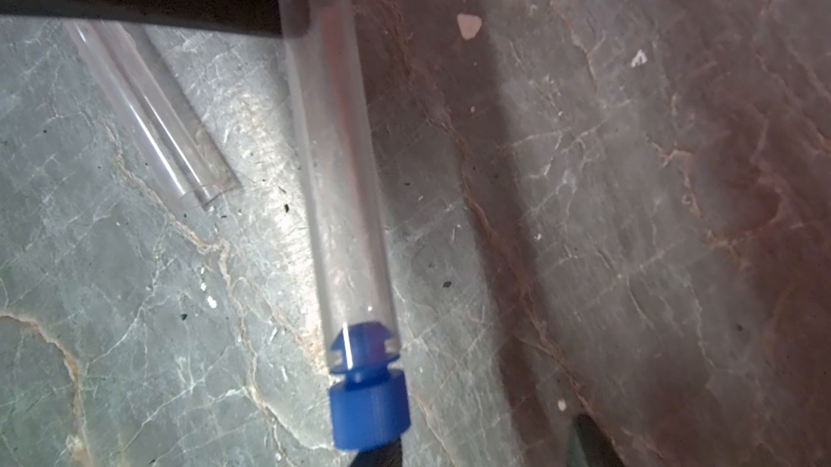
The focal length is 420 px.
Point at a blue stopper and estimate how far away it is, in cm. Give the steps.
Location: (369, 411)
Endpoints: (329, 391), (406, 382)
Apparent span = √((406 - 329)² + (391 - 382)²) = 78 px
Real span ≈ 1.5 cm
Depth = focal length × real span / apparent span = 420 × 1.5 / 78 = 8.1 cm
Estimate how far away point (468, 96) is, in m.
0.15
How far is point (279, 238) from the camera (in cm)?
14.9
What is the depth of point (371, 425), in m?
0.08
